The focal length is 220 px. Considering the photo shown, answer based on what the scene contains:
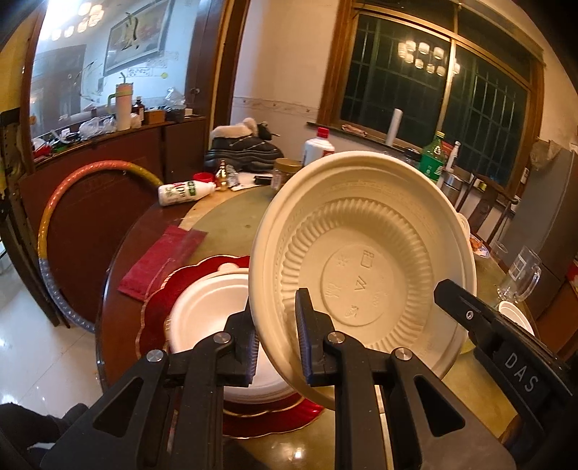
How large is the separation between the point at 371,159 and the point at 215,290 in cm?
18.3

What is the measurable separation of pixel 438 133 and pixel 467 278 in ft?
2.706

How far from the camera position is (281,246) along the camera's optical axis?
117 mm

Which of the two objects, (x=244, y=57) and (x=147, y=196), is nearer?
(x=147, y=196)

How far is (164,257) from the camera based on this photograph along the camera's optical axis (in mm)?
335

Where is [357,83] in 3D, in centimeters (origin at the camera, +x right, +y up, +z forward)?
(65.7, 127.7, 145.3)

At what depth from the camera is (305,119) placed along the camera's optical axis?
1.629 meters

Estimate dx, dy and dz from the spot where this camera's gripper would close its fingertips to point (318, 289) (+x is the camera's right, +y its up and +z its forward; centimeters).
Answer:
(2.6, 0.1, 1.0)

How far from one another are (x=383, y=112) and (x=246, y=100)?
119.5 cm

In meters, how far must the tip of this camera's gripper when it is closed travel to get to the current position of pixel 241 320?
0.041

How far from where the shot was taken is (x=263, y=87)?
5.271 feet

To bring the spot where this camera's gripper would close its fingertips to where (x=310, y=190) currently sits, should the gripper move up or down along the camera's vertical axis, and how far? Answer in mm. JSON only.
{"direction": "up", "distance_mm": 60}

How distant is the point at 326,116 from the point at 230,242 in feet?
5.168

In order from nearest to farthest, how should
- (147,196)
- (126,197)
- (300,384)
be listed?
1. (300,384)
2. (126,197)
3. (147,196)

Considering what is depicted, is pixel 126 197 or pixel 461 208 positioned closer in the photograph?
pixel 126 197

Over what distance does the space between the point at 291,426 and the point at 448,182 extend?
687 mm

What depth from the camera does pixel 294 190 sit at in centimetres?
11.1

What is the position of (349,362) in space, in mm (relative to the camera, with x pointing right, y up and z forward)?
(24, -43, 65)

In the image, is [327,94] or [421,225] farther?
[327,94]

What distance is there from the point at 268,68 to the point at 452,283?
202.5 cm

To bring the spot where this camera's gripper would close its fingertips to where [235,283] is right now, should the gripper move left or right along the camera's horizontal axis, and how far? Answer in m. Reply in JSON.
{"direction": "left", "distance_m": 0.045}

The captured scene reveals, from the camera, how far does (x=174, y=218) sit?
46.3cm

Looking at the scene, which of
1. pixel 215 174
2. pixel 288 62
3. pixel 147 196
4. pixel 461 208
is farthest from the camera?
pixel 288 62

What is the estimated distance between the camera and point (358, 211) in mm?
146

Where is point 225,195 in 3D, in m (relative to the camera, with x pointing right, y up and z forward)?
(-0.144, 0.114, 0.586)

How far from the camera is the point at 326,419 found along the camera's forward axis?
18.4 centimetres

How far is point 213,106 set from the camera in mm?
1447
